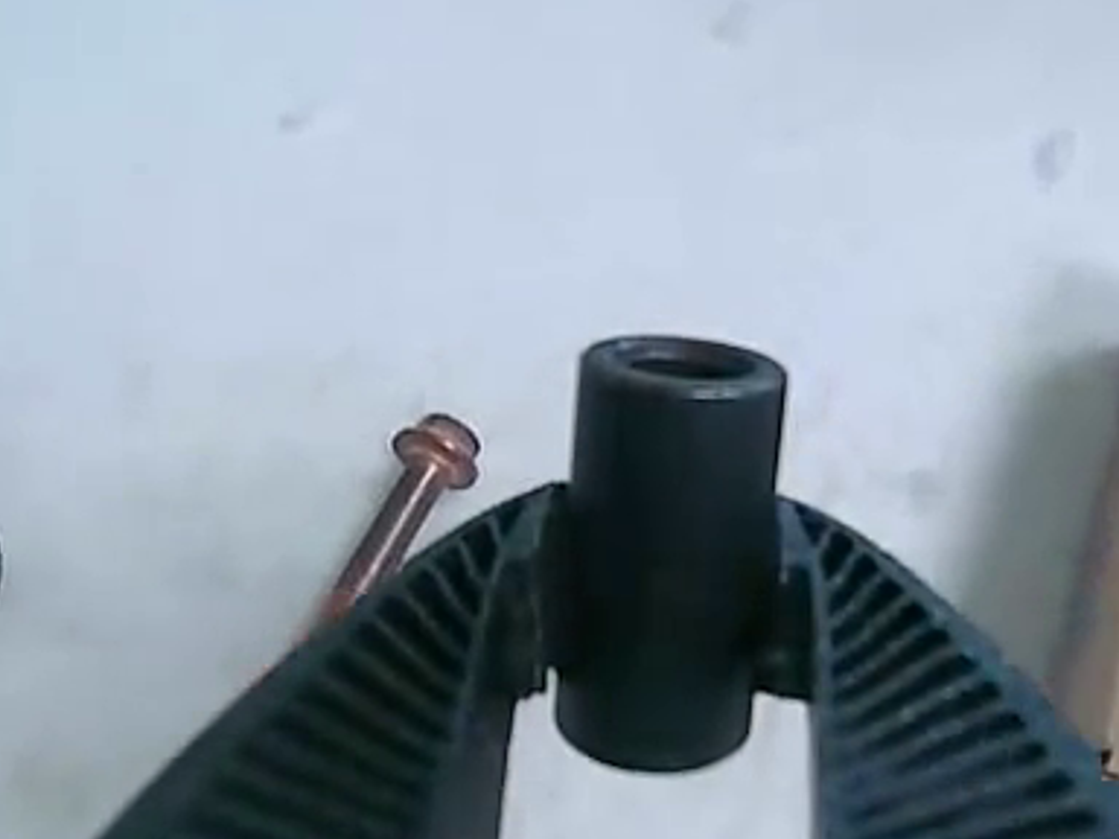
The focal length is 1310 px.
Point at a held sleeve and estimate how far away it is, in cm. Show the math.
Pixel: (677, 447)
Edge pixels: (640, 771), (695, 338)
Size in the image = √((695 − 640)² + (771 − 338)²) = 436 px
True size ≈ 4.2 cm
Depth = focal length × true size / size in the image = 1310 × 4.2 / 436 = 12.6 cm
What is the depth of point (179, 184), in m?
0.357
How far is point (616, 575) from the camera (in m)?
0.123
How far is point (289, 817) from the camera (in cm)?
8.6
